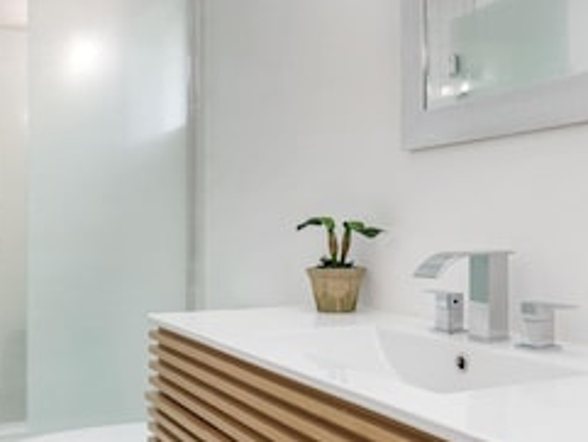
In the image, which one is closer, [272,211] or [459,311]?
[459,311]

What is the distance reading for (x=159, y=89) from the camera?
2623 mm

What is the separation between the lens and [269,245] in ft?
7.15

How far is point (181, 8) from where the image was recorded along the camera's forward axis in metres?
2.71

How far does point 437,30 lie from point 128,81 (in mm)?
1391

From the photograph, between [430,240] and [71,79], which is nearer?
[430,240]

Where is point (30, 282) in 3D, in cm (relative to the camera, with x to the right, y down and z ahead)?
(-88, 21, 235)

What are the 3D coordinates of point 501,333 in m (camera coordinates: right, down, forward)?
(0.36, 0.19, 1.20)

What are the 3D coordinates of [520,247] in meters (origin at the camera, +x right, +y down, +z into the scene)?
(0.41, 0.05, 1.28)

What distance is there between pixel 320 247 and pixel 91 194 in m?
0.96

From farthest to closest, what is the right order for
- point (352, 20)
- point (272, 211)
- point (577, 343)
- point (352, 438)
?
1. point (272, 211)
2. point (352, 20)
3. point (577, 343)
4. point (352, 438)

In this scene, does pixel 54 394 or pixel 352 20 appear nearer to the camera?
pixel 352 20

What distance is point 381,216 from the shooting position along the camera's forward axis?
5.50ft

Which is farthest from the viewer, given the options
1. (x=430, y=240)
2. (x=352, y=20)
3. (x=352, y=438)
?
(x=352, y=20)

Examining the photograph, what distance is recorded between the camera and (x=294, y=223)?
6.73ft

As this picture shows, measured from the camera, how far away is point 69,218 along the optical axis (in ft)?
7.92

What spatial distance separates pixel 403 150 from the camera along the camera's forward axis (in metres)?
1.59

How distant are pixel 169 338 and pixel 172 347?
0.09 ft

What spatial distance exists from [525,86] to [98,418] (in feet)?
6.02

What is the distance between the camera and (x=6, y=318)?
380 centimetres

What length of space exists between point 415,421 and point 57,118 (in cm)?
200

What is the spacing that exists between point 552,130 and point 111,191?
168 cm

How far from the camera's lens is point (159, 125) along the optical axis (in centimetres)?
261
